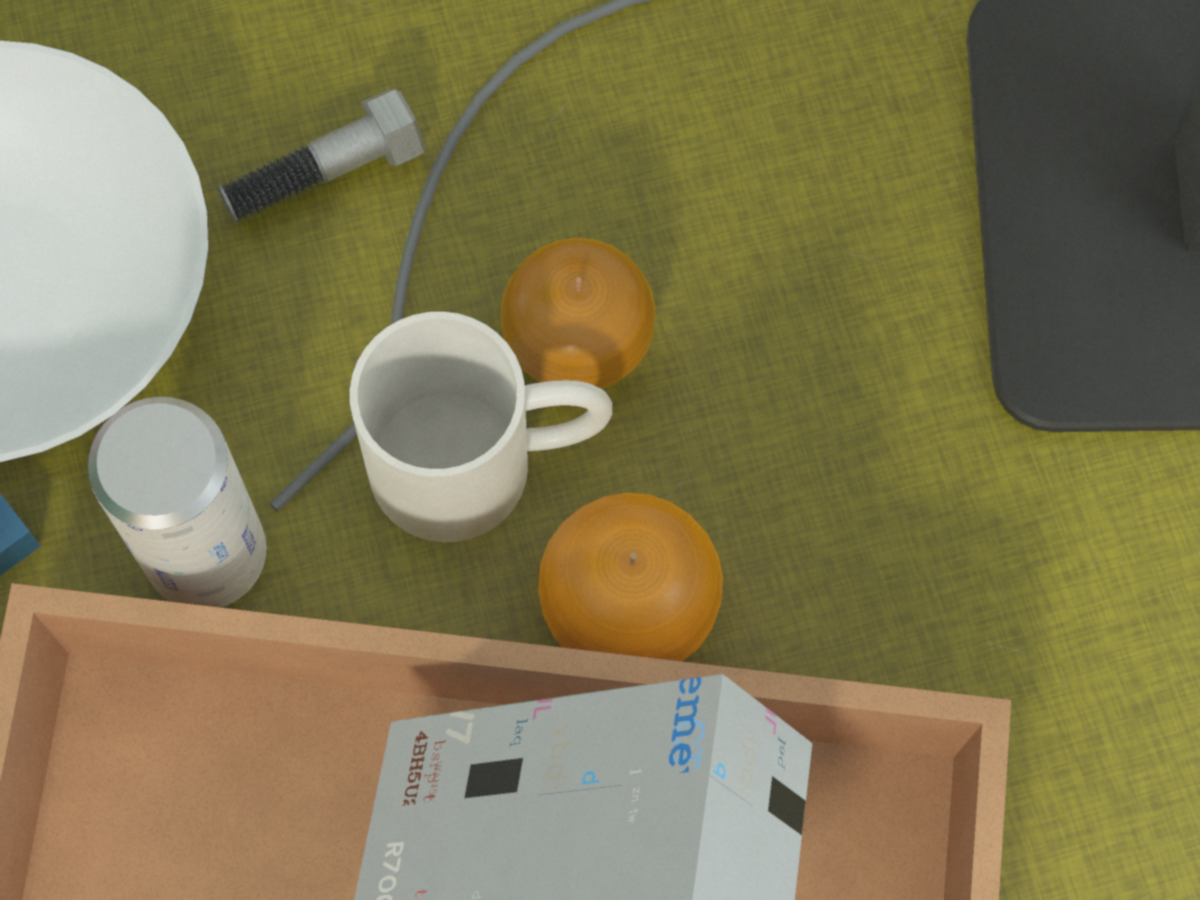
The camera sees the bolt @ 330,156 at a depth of 1061 millimetres.
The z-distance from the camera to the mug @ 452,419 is 1045 millimetres.
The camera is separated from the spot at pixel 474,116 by 1091 millimetres.
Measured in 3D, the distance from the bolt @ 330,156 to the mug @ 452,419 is 131 millimetres.
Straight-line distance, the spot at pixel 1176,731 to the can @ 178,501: 433 millimetres.
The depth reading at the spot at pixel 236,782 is 994 millimetres.
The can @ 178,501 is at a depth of 896 millimetres.
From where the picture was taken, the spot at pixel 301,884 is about 982 millimetres away.
